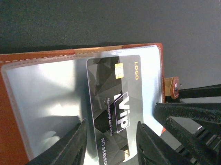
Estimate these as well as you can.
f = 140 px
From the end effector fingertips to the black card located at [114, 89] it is 0.029m.
